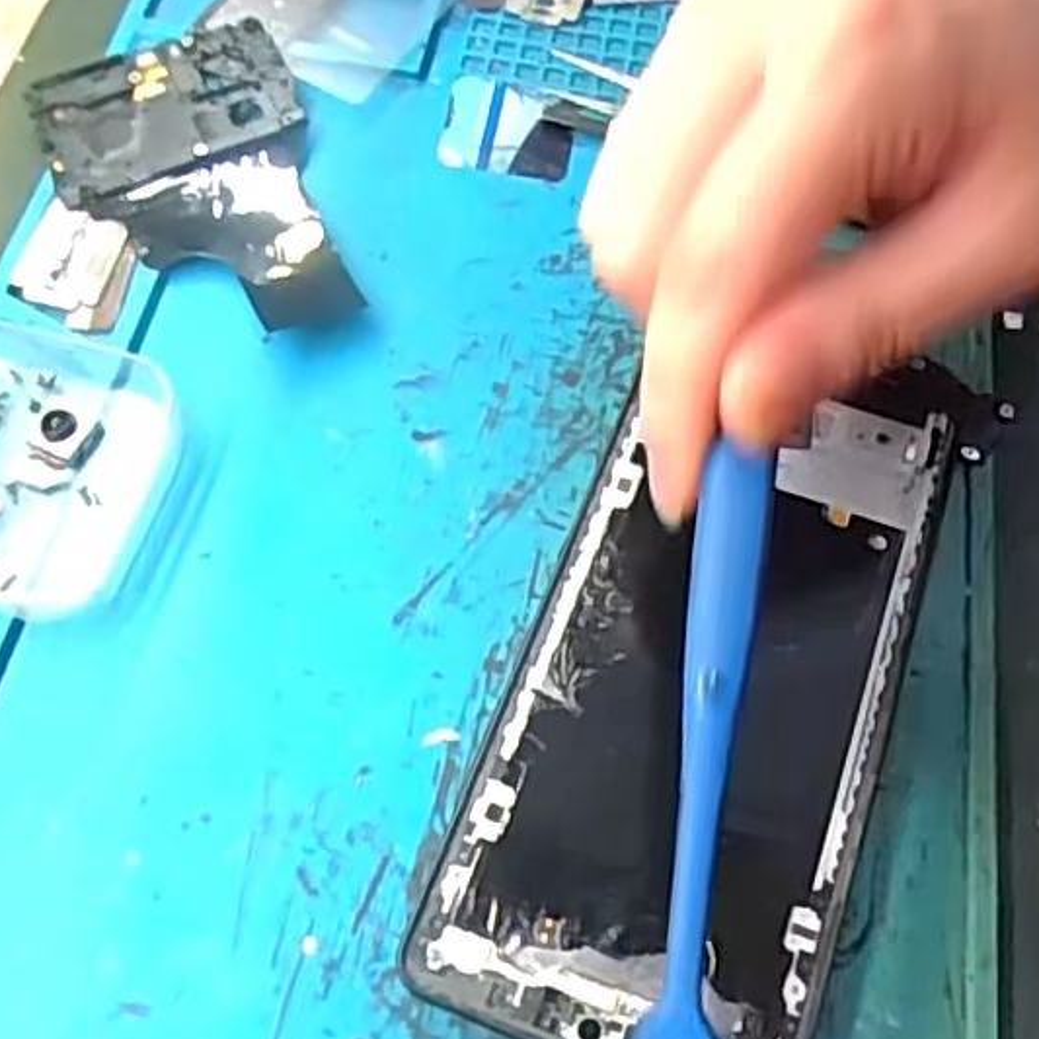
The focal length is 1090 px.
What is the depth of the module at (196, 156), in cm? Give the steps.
Edge pixels: (186, 33), (281, 331)
Real span ≈ 8.2 cm
Span in the image = √((281 − 186)² + (331 − 33)²) = 313 px
Depth = focal length × real span ÷ span in the image = 1090 × 8.2 ÷ 313 = 28.6 cm
